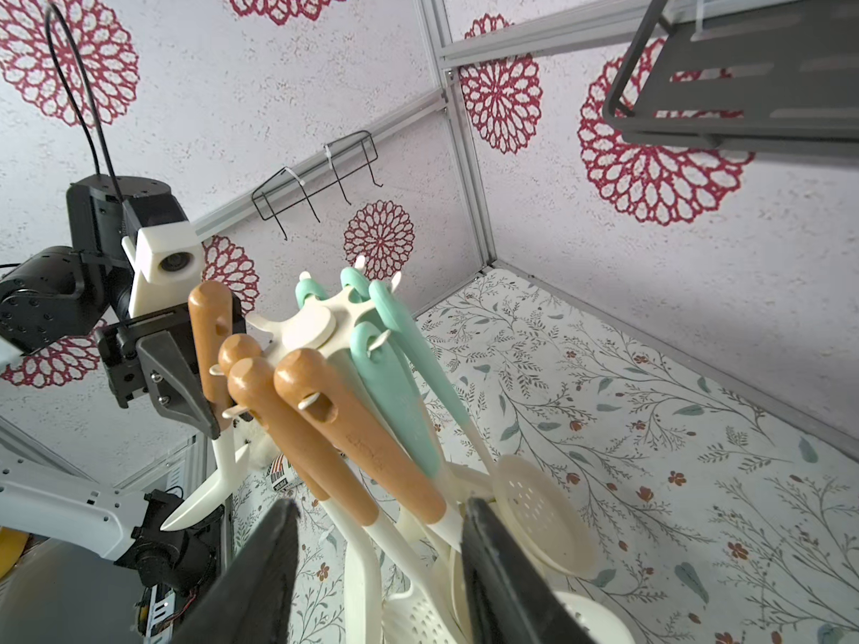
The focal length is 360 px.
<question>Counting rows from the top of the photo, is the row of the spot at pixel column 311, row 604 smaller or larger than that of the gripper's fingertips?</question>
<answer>larger</answer>
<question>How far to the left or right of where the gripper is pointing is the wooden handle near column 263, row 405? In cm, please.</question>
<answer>4.5 centimeters to the left</answer>
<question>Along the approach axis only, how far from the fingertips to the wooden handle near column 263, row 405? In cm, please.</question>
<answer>4.4 centimeters</answer>
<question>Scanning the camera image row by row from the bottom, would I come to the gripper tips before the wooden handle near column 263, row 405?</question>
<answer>yes</answer>
